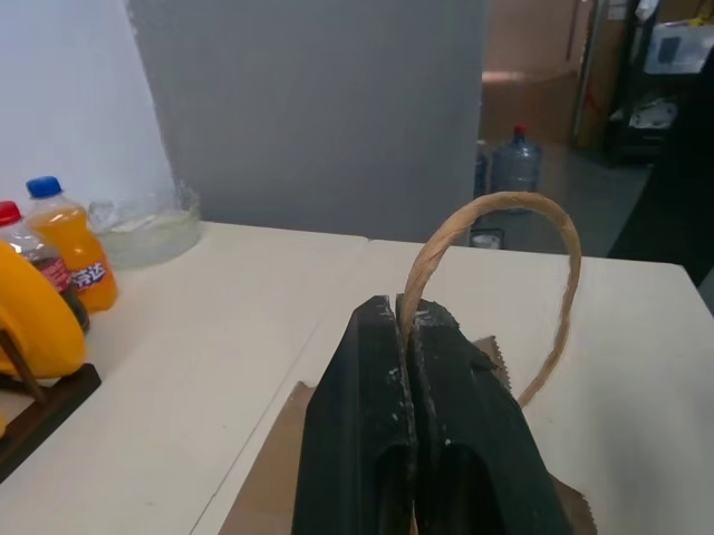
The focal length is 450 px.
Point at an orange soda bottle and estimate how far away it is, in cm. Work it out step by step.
Position in the image: (56, 216)
Opposite edges: (31, 180), (114, 301)
Span in the image = sqrt((114 - 31)^2 + (301 - 180)^2) = 147 px
Actual span ≈ 15.4 cm
Distance from the camera = focal length * actual span / span in the image = 450 * 15.4 / 147 = 47.1 cm
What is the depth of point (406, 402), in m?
0.06
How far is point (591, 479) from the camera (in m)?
0.29
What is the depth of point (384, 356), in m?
0.07
